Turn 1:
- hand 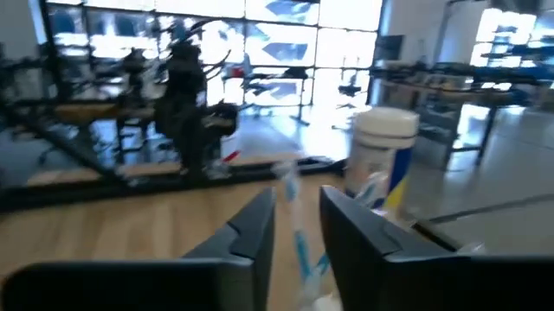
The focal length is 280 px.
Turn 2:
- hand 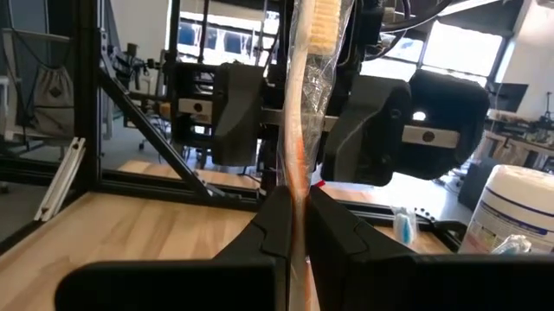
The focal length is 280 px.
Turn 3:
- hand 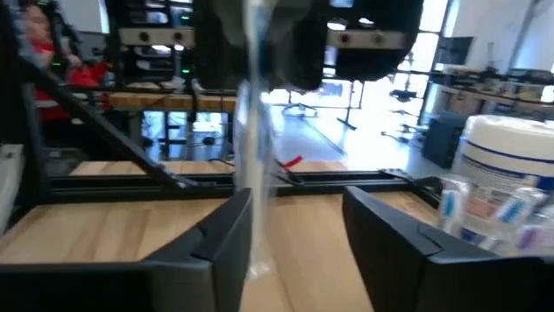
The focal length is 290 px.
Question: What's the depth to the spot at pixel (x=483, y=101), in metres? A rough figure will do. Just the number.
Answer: 3.2

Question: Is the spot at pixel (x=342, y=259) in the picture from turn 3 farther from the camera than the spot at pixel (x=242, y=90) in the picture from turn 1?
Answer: nope

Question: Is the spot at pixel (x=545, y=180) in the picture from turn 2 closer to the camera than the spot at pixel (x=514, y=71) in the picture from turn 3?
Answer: yep

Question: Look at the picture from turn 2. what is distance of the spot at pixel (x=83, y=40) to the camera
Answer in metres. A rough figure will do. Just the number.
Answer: 0.5

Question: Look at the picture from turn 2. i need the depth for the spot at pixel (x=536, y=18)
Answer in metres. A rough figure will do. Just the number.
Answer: 3.7

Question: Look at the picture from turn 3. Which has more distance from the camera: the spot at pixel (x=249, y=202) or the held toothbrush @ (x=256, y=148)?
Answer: held toothbrush @ (x=256, y=148)

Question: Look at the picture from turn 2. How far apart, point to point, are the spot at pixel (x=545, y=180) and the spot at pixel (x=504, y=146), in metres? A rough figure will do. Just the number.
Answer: 3.6

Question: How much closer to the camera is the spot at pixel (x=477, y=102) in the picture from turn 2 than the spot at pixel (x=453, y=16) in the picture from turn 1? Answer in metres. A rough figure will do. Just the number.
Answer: 3.4

